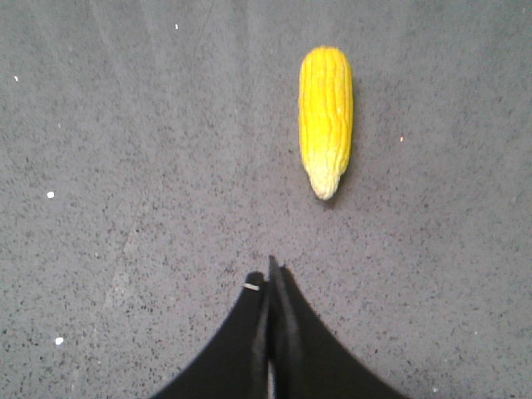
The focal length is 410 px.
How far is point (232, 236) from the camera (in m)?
0.323
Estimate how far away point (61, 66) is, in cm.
48.1
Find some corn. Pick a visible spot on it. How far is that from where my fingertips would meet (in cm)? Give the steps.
Where the fingertips would meet: at (273, 302), depth ≈ 11.7 cm
Corn: at (326, 79), depth ≈ 38.0 cm
Forward = object depth - fingertip depth = 38.0 - 11.7 = 26.3 cm
Right of the fingertips ≈ 5.5 cm
Down from the fingertips ≈ -13.4 cm
Total distance = √(forward² + right² + down²) = √(26.3² + 5.5² + (-13.4)²) = 30.0 cm
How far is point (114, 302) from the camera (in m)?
0.290
